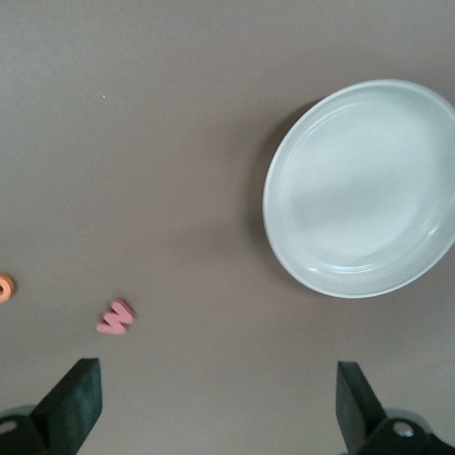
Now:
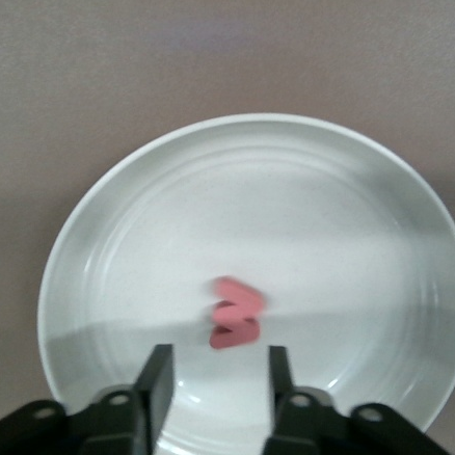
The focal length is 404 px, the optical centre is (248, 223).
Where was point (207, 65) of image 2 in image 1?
[316, 64]
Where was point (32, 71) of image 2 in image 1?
[229, 90]
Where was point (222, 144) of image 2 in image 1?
[336, 104]
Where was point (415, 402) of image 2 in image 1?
[453, 216]
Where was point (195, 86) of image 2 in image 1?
[312, 77]
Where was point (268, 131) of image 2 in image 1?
[358, 92]
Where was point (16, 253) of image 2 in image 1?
[233, 190]
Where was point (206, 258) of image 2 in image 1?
[332, 166]
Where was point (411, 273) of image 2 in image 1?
[439, 147]
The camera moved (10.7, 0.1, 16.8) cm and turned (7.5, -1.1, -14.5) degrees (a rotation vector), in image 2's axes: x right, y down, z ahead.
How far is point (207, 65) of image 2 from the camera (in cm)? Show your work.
Match in image 1: (316, 64)
Lens distortion: small
Without the rotation = (316, 64) rotated by (-7.5, 1.1, 14.5) degrees = (351, 143)
Parallax in x = 351 - 207 = 144 px
Pixels from centre = 351 - 248 = 103 px
Depth = (focal length * move right - pixels from centre * move ahead) / parallax = (404 * 10.7 - 103 * 16.8) / 144 = (4322.8 - 1730.4) / 144 = 2592.4 / 144 = 18.0 cm
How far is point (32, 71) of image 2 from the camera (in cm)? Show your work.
Match in image 1: (229, 90)
Lens distortion: small
Without the rotation = (229, 90) rotated by (-7.5, 1.1, 14.5) degrees = (263, 146)
Parallax in x = 263 - 32 = 231 px
Pixels from centre = 263 - 248 = 15 px
Depth = (focal length * move right - pixels from centre * move ahead) / parallax = (404 * 10.7 - 15 * 16.8) / 231 = (4322.8 - 252) / 231 = 4070.8 / 231 = 17.6 cm
